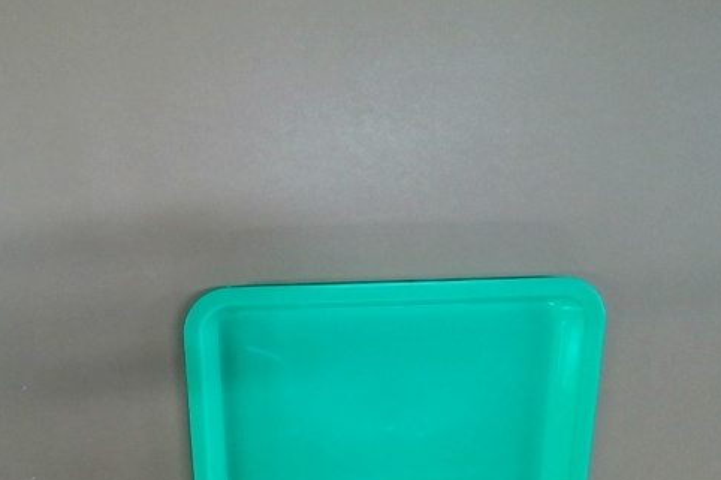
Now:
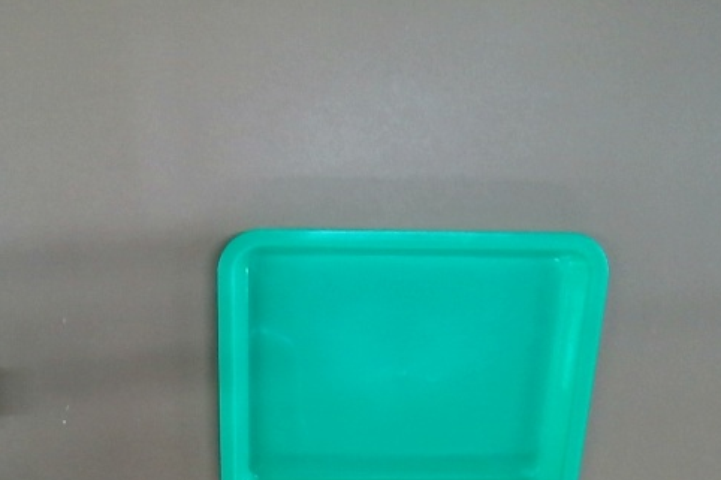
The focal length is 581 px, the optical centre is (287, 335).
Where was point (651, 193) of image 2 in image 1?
[648, 228]
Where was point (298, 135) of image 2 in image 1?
[265, 183]
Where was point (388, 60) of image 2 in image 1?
[358, 99]
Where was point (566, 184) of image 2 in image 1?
[556, 222]
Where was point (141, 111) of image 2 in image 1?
[94, 164]
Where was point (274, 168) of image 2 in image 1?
[241, 219]
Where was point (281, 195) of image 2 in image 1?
[250, 247]
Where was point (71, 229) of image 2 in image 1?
[25, 293]
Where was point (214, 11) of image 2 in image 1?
[167, 54]
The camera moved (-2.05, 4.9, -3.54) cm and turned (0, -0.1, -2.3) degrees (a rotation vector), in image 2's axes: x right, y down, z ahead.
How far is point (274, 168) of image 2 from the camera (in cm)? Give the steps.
In image 1: (241, 219)
Lens distortion: small
Without the rotation = (241, 219) rotated by (0, 0.1, 2.3) degrees = (247, 217)
Disparity in y = 217 − 168 = 49 px
Pixels from centre = 217 − 335 = -118 px
Depth = (focal length × move down − pixels from centre × move ahead) / disparity = (581 × 4.9 − (-118) × (-3.54)) / 49 = (2846.9 − 417.72) / 49 = 2429.18 / 49 = 49.6 cm
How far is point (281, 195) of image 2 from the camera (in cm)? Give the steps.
In image 1: (250, 247)
Lens distortion: small
Without the rotation = (250, 247) rotated by (0, 0.1, 2.3) degrees = (255, 246)
Disparity in y = 246 − 195 = 51 px
Pixels from centre = 246 − 335 = -89 px
Depth = (focal length × move down − pixels from centre × move ahead) / disparity = (581 × 4.9 − (-89) × (-3.54)) / 51 = (2846.9 − 315.06) / 51 = 2531.84 / 51 = 49.6 cm
